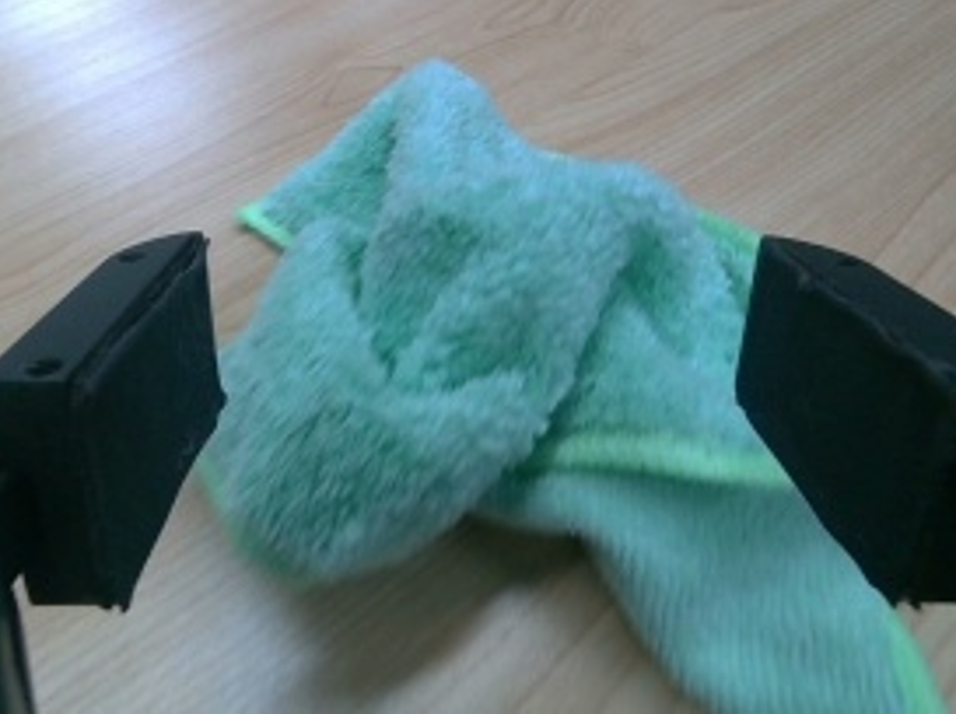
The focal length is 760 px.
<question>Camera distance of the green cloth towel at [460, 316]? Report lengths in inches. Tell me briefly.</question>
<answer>In this image, the depth of the green cloth towel at [460, 316] is roughly 5.0 inches.</answer>
